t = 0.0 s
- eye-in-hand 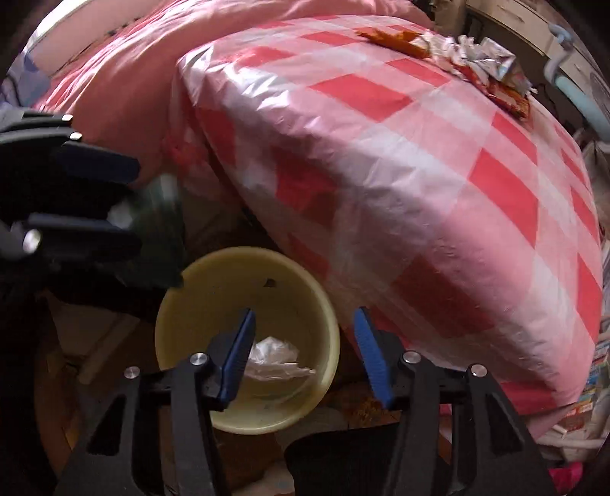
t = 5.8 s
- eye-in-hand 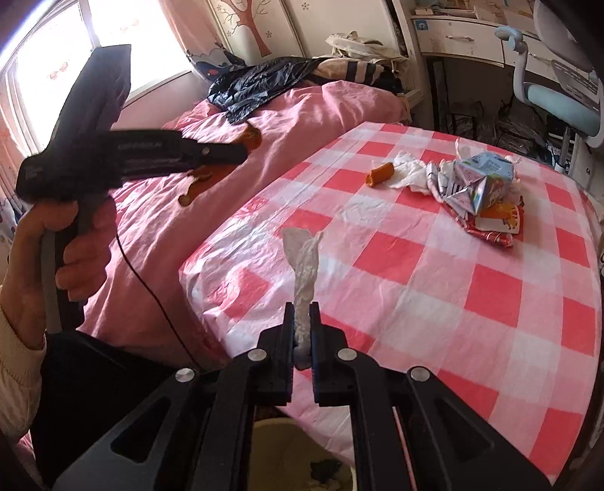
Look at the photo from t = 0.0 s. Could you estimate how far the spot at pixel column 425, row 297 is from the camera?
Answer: Approx. 99 mm.
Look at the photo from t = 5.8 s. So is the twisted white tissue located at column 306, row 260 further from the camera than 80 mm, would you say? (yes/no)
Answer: Yes.
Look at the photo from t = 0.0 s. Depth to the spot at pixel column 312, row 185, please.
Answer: Approx. 115 mm.
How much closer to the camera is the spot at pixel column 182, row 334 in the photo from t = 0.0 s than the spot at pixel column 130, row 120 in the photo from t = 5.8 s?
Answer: 677 mm.
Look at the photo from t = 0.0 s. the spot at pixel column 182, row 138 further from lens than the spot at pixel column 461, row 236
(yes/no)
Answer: Yes.
